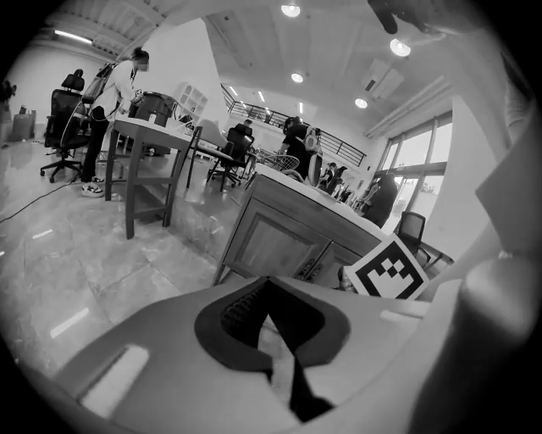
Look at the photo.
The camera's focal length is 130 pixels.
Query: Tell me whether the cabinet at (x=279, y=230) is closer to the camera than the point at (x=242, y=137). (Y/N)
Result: Y
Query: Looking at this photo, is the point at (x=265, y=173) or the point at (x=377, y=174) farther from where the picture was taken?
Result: Probably the point at (x=377, y=174).
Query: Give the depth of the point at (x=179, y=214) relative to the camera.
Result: Estimated at 0.943 m.
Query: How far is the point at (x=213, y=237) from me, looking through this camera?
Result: Maybe 0.906 m.
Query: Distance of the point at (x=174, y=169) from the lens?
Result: Looks like 0.788 m.
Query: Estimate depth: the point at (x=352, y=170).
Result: It's 5.042 m away.
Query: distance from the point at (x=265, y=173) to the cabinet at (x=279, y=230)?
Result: Estimated: 0.171 m.
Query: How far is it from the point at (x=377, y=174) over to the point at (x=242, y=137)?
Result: Around 5.197 m, point to point.
